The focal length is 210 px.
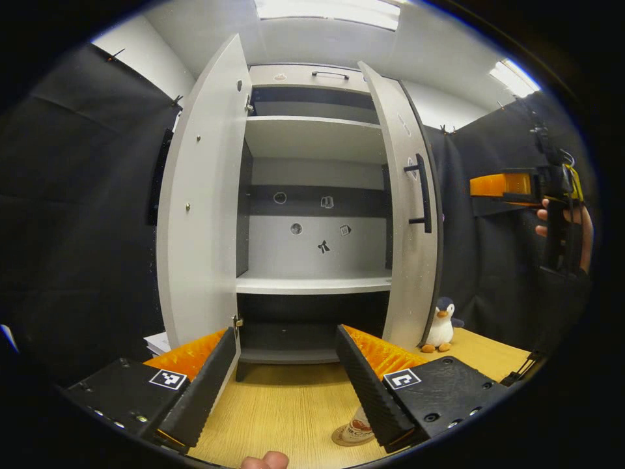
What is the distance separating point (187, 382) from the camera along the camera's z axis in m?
0.059

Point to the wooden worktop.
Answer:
(288, 403)

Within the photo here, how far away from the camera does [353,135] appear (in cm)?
50.2

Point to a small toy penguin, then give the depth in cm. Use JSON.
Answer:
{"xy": [442, 325], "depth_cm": 54.7}

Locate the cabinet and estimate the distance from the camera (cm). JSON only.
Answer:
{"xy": [314, 195], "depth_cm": 68.2}

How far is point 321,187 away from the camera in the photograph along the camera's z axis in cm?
68.4

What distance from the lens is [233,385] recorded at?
37.2 centimetres

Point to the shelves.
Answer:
(314, 283)

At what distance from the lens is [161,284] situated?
15.4 centimetres

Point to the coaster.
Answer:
(351, 432)

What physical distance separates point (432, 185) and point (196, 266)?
1.661ft

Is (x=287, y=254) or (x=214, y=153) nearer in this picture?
(x=214, y=153)

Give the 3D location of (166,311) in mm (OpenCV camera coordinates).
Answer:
(-139, 87, 154)

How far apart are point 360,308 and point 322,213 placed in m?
0.403

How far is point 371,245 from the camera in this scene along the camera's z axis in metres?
0.719

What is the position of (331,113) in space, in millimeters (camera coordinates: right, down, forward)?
(77, -450, 579)

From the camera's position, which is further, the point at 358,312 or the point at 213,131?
the point at 358,312

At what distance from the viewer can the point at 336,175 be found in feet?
2.268

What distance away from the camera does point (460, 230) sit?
0.981 meters

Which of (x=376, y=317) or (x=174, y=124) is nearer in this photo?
(x=376, y=317)

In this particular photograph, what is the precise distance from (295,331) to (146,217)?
0.880 metres

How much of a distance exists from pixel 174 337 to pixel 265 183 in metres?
0.593
